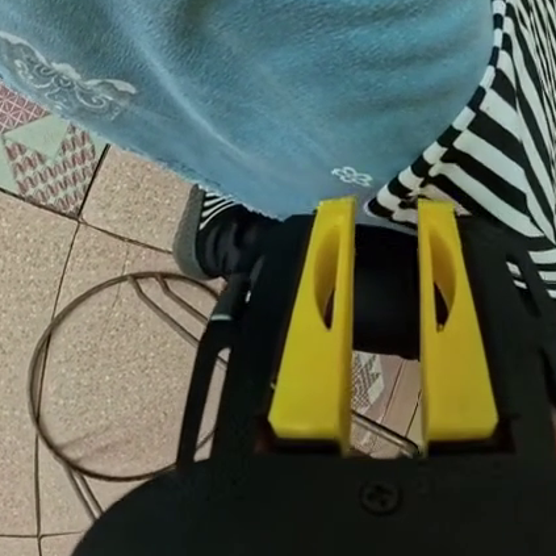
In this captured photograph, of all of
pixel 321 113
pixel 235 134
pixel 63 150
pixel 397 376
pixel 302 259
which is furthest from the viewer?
pixel 397 376

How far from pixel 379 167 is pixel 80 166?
0.549 meters

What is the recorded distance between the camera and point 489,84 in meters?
0.133

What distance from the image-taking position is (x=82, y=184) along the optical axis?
0.577 m

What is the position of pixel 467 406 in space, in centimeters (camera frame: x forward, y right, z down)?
(6.3, 3.5, 2.6)

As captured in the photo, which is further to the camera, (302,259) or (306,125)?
(306,125)

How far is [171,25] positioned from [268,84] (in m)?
0.052

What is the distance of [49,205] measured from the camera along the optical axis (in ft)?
1.810

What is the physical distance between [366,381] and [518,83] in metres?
1.388

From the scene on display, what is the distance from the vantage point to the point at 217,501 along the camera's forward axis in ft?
0.184

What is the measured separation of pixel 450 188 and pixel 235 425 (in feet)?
0.543

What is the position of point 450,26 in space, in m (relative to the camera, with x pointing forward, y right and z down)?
(0.108, 0.061, -0.095)

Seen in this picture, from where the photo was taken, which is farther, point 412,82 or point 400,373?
point 400,373

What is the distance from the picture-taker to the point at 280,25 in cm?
10.9

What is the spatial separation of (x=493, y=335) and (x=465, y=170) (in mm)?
124

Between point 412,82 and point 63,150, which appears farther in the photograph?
point 63,150

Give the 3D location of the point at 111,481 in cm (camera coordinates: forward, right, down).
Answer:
(76.0, -39.9, 46.1)

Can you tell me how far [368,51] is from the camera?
0.115 m

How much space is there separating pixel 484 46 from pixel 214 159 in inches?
9.20

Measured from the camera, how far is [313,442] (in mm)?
68

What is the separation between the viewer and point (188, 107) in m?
0.199

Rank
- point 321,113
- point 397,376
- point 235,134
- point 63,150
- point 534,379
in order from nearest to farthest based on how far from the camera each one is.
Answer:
point 534,379 → point 321,113 → point 235,134 → point 63,150 → point 397,376

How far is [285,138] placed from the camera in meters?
0.199
